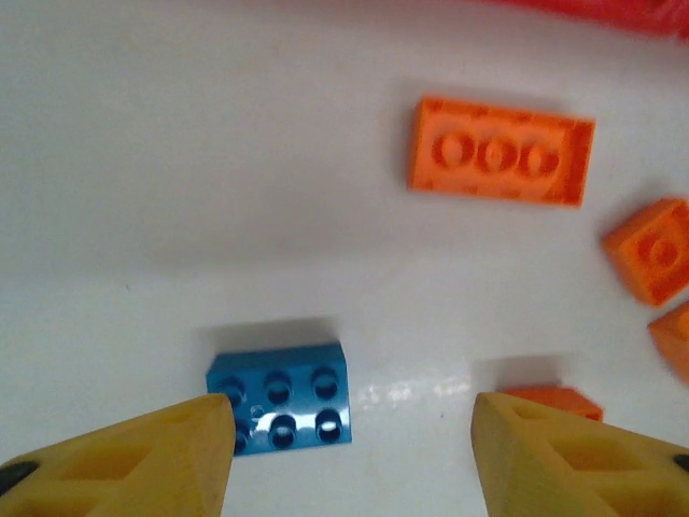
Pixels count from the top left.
The blue six-hole brick at pixel <282, 395> left or right of gripper?
1. left
2. right
1

left or right: which way does the blue six-hole brick at pixel <282, 395> go to reach the flat orange brick at pixel <501, 151>?
1. right
2. left
1

To get the flat orange brick at pixel <501, 151> onto the blue six-hole brick at pixel <282, 395>, is the required image direction down or up?
1. down
2. up
1

